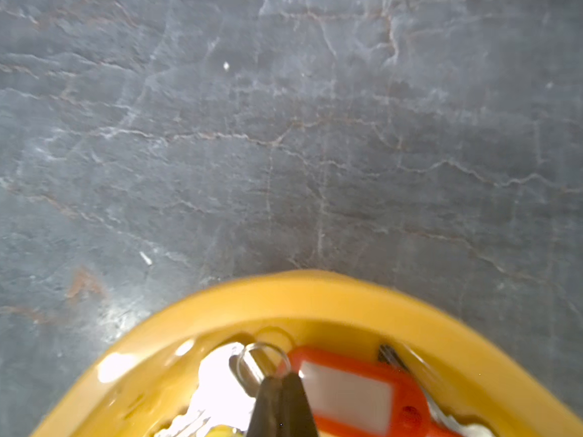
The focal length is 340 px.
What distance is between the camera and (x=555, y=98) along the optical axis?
0.361 feet

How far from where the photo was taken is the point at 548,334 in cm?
11.5

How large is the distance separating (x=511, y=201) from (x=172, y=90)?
0.123 meters

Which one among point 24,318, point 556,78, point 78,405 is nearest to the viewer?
point 78,405

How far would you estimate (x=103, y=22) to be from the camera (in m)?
0.120

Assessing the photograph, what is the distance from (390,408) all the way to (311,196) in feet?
0.217

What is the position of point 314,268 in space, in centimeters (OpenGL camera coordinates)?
(0.8, -1.6, -12.0)

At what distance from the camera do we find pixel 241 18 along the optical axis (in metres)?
0.116

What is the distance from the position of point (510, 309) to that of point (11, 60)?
0.657ft

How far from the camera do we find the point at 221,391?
0.115 metres

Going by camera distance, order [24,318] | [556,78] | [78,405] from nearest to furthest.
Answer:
[78,405] → [556,78] → [24,318]

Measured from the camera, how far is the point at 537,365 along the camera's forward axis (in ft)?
0.380

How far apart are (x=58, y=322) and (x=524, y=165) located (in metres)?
0.174

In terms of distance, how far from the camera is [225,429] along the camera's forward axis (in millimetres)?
117

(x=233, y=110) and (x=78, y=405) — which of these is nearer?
(x=78, y=405)

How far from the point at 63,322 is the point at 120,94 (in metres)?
0.084

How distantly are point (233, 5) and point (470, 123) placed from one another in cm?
9.1

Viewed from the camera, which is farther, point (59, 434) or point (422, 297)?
point (422, 297)

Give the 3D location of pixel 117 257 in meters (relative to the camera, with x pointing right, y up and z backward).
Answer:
(-0.065, -0.013, -0.126)

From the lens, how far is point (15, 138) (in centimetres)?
12.6

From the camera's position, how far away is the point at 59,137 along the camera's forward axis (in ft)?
0.408

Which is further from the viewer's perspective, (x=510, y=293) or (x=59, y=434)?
(x=510, y=293)

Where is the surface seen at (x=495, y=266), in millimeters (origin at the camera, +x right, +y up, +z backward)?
(67, -14, -115)
